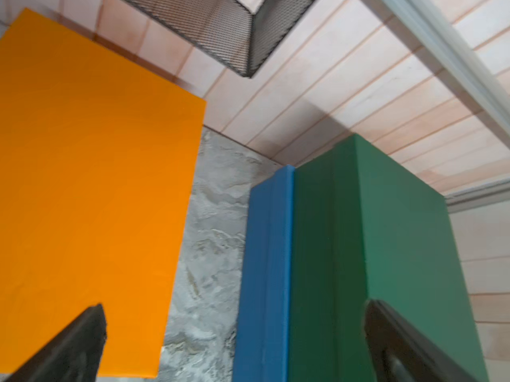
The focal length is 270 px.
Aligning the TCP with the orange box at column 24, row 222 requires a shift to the left.
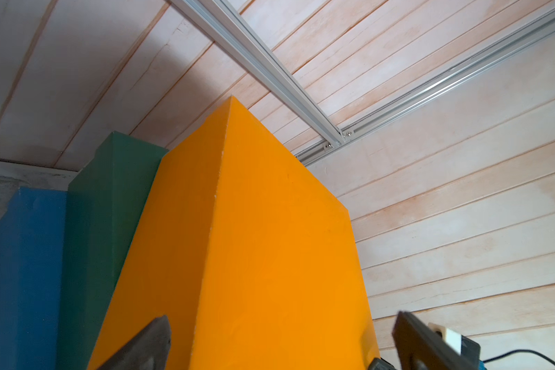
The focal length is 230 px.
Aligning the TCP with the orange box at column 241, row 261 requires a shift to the left.
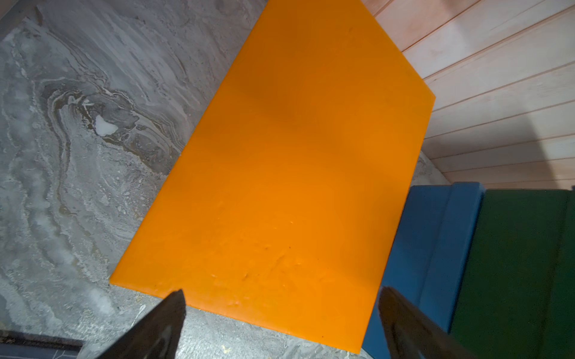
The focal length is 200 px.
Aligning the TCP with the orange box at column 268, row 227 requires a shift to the left.
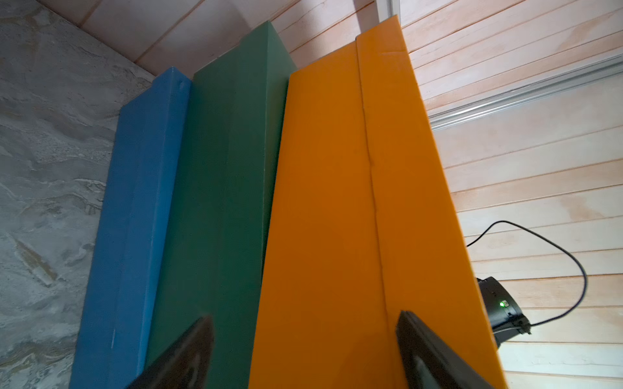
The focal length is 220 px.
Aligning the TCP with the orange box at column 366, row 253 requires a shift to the right.
